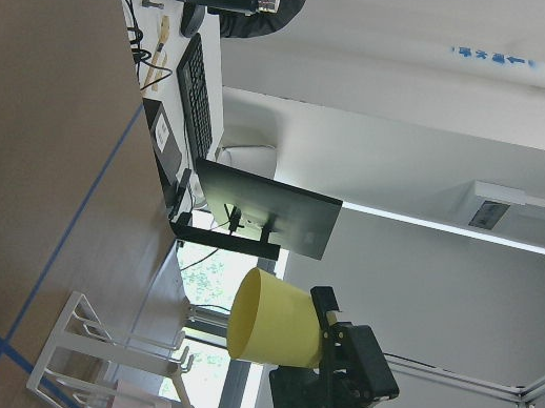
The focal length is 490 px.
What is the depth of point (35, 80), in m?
0.49
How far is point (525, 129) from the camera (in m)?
2.23
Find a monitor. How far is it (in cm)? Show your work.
Pixel: (263, 209)
Opposite edges: (203, 191), (331, 230)
Size in pixels = sqrt((331 - 203)^2 + (230 - 191)^2) = 134 px
Physical size ≈ 31.5 cm
Depth = focal length * physical size / size in pixels = 490 * 31.5 / 134 = 115.2 cm
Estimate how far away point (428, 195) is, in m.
2.64
